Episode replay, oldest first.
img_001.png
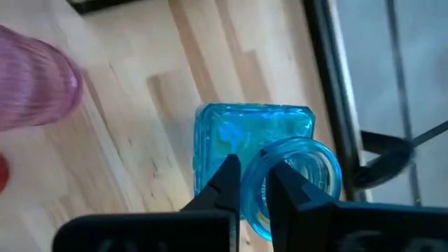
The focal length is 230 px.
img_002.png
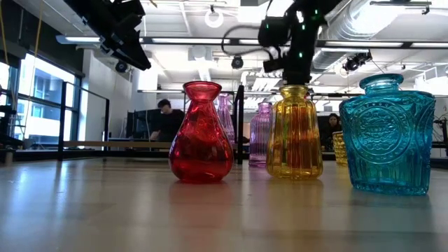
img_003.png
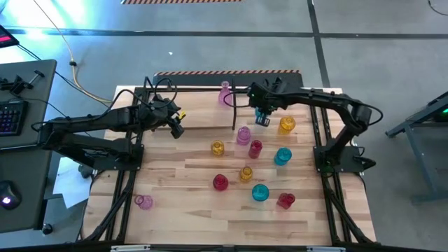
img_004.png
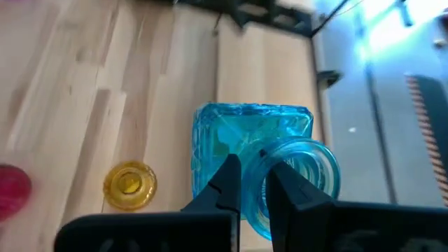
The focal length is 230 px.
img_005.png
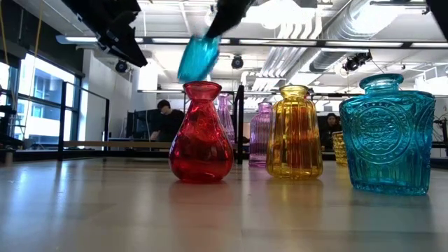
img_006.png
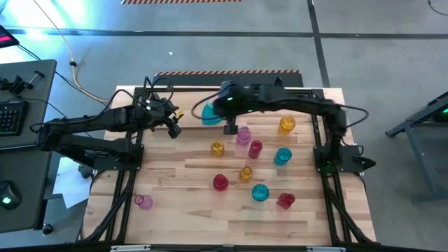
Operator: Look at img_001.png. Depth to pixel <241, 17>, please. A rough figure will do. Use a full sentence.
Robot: From where the picture was taken, pixel <241, 17> is about 228mm away.
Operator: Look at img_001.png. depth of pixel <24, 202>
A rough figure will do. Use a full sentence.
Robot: Looking through the camera, pixel <24, 202> is about 189mm away.
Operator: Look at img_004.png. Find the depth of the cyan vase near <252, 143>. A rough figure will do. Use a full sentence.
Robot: Looking through the camera, the cyan vase near <252, 143> is about 110mm away.
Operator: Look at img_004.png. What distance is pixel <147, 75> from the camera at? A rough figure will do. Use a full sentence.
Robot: The range from the camera to pixel <147, 75> is 399mm.
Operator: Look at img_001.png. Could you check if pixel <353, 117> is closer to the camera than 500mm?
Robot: yes
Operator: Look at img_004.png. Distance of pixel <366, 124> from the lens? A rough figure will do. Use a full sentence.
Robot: The camera is separated from pixel <366, 124> by 1734mm.
